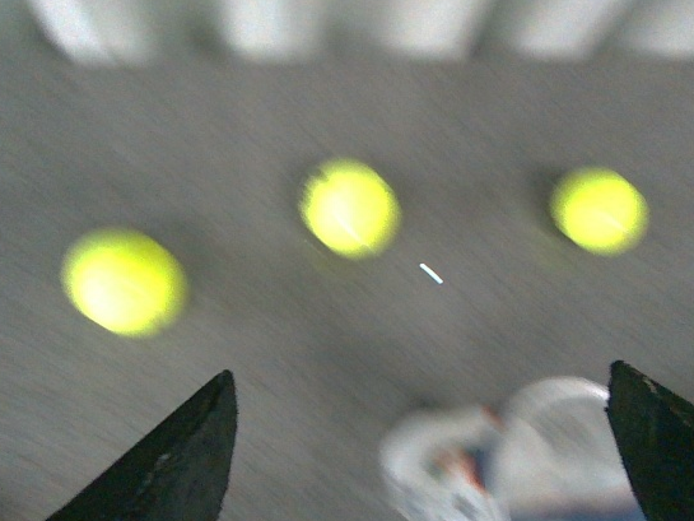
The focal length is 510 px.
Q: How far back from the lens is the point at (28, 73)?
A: The point at (28, 73) lies at roughly 44.9 centimeters from the camera.
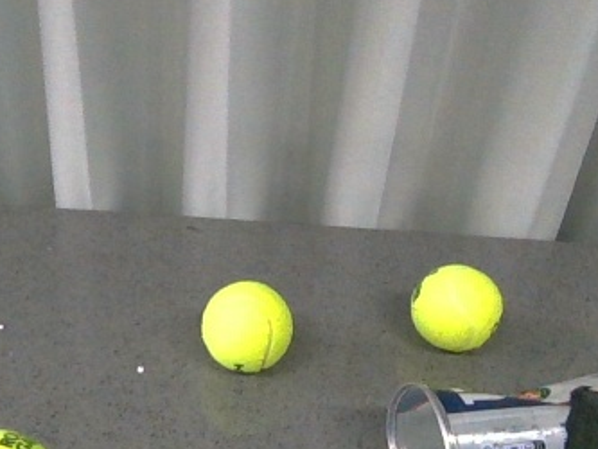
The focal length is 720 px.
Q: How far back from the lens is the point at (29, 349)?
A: The point at (29, 349) lies at roughly 52.4 centimeters from the camera.
